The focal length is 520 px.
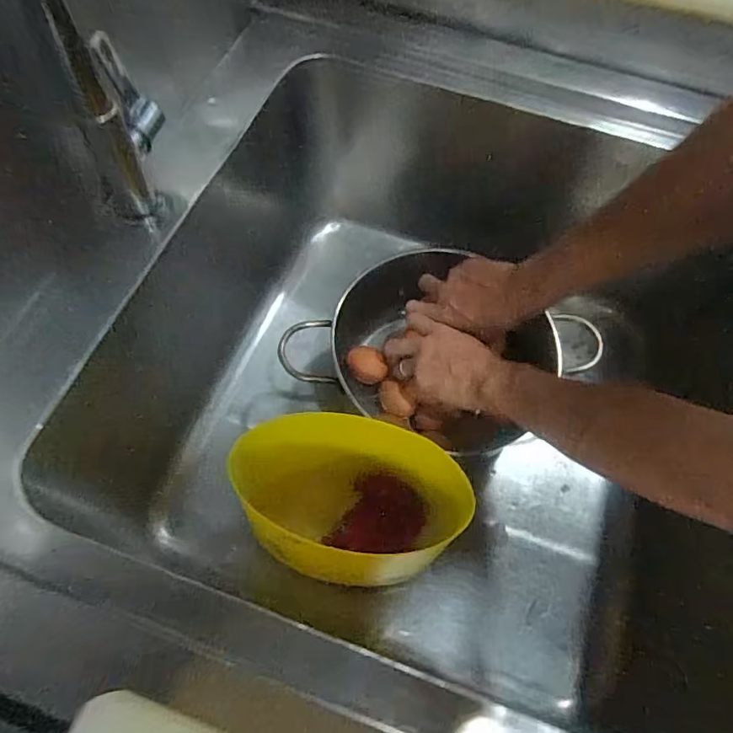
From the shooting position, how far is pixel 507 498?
60.6 centimetres

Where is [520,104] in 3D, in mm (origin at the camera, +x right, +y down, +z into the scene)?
(153, -261, 515)

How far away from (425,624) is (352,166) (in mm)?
541

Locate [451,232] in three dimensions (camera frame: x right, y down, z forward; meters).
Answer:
(0.122, -0.193, 0.743)

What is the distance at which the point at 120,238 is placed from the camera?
42.0 centimetres

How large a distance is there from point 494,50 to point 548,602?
573 mm

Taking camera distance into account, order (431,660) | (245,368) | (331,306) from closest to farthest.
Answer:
(431,660)
(245,368)
(331,306)

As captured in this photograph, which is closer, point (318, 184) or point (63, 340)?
point (63, 340)

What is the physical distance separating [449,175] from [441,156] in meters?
0.031

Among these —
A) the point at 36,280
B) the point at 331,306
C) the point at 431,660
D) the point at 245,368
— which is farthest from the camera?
the point at 331,306

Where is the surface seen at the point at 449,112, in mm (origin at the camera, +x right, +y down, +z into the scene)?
(98, -301, 612)

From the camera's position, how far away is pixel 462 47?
525 millimetres

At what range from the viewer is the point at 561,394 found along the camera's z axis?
1.326 feet

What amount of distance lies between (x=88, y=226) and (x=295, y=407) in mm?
322

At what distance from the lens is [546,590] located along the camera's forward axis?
558 mm

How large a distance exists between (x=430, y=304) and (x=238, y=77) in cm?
30.9

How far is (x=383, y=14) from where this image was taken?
0.534m

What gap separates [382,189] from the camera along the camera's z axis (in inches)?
27.21

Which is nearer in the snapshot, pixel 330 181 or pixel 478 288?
pixel 478 288

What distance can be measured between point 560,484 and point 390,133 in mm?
468

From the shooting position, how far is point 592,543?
0.577m

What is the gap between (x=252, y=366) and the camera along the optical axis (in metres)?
0.653

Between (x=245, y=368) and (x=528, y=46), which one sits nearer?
(x=528, y=46)
